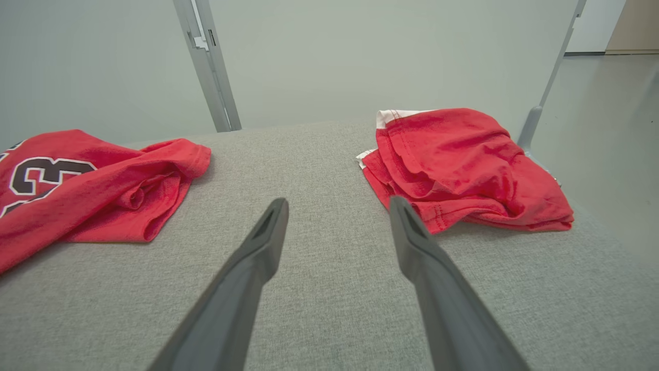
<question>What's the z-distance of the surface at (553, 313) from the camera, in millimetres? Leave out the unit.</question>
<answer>172</answer>
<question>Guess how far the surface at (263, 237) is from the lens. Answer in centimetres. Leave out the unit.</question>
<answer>8.4</answer>
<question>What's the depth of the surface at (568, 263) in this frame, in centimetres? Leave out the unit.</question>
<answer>20.2</answer>
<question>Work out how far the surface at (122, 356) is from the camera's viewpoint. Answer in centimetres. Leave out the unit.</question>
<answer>15.8</answer>
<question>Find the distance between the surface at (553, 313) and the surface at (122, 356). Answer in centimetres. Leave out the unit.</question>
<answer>29.7</answer>
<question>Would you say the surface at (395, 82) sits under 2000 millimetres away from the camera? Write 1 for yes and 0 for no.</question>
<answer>1</answer>
